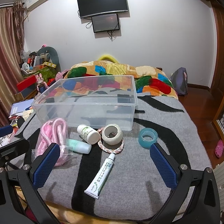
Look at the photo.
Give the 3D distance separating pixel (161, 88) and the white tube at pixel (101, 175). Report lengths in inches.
25.1
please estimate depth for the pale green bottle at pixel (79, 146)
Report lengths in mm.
190
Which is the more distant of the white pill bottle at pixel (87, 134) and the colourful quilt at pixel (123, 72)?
colourful quilt
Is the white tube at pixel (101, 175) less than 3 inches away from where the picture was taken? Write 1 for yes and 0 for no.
0
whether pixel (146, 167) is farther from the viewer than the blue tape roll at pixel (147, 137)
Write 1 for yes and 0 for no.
0
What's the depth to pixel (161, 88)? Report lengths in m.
0.625
